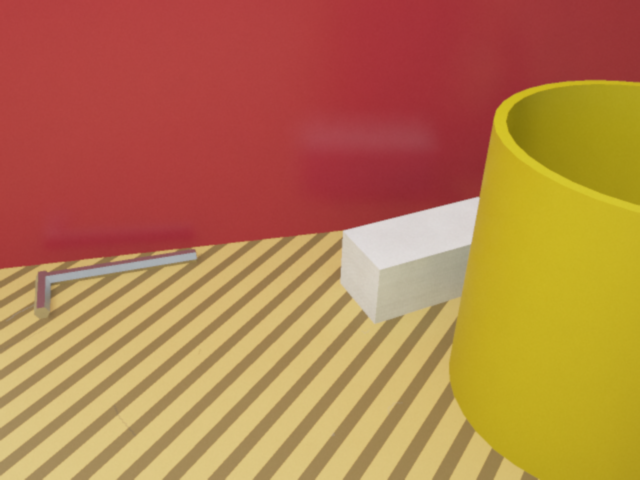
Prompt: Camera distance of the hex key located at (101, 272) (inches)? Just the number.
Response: 9.5

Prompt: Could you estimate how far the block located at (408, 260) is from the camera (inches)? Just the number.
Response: 8.5

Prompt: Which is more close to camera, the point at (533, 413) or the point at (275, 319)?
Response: point at (533, 413)

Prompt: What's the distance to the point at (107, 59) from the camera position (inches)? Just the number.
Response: 8.4

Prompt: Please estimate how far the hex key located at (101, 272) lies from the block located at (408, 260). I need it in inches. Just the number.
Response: 4.5

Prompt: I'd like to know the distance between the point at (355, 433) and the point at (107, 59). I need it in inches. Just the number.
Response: 5.7

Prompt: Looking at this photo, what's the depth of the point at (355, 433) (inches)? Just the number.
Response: 7.3

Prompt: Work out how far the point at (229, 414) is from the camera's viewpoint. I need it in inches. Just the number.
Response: 7.5

